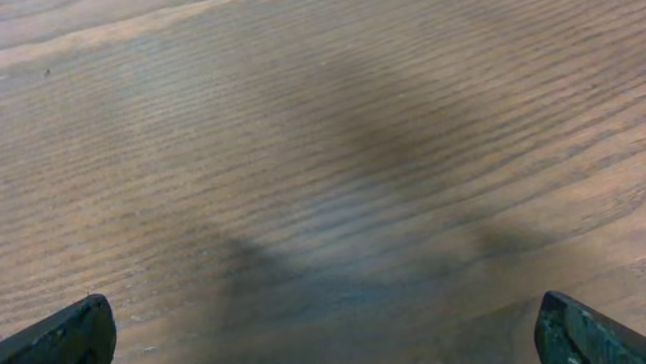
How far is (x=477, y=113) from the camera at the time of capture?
17.6 cm

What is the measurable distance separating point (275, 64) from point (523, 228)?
0.421 feet

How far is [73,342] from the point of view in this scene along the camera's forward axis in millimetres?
81

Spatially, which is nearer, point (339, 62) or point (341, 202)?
point (341, 202)

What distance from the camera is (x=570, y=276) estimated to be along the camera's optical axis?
0.464 ft

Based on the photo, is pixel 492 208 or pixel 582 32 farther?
pixel 582 32

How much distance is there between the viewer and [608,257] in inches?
5.63

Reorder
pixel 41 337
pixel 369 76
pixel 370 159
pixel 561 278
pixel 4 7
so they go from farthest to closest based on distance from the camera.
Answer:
1. pixel 4 7
2. pixel 369 76
3. pixel 370 159
4. pixel 561 278
5. pixel 41 337

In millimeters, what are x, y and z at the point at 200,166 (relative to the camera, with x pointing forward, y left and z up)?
(177, 51, 6)

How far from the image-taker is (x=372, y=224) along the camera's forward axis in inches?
6.20

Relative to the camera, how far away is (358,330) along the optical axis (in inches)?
5.53

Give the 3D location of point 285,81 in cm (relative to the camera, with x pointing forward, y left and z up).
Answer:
(19.5, 1.7, 4.6)

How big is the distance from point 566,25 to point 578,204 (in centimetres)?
9.2

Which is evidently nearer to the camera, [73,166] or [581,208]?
[581,208]

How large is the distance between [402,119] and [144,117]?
11.6 centimetres

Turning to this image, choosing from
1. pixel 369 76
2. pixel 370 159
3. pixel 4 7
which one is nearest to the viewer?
pixel 370 159

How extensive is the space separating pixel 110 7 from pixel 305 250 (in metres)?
0.19

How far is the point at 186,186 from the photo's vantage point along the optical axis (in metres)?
0.17

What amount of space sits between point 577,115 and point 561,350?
0.12m

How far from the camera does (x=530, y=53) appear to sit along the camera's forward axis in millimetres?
188

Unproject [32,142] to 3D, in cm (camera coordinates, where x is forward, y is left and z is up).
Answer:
(19.4, 13.5, 1.9)

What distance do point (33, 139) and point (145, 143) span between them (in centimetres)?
5.7

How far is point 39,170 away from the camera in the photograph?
18.6 centimetres
